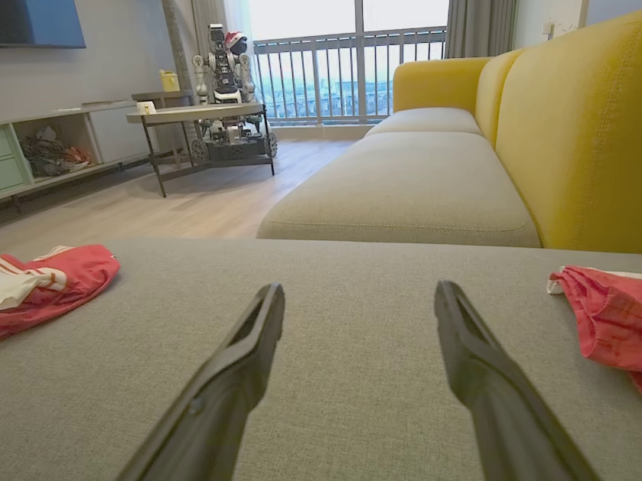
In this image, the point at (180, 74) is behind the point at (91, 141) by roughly 0.99 meters.
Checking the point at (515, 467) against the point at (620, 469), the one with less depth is the point at (515, 467).
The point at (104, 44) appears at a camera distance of 2.99 meters.
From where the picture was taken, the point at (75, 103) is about 2.78 meters away.
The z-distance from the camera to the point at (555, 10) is 1.87 meters.
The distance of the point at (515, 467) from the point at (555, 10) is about 2.48 meters.
